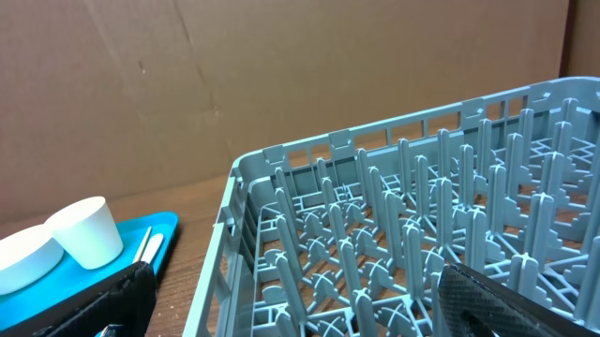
**Question:** Looking at this picture, how long is the cup at (82, 225)? (in cm)
**Answer:** 10.2 centimeters

**Question:** Depth to the cup at (82, 225), please. (in cm)
**Answer:** 39.3 centimeters

**Question:** Distance of the teal tray from the lens? (in cm)
**Answer:** 42.7 centimeters

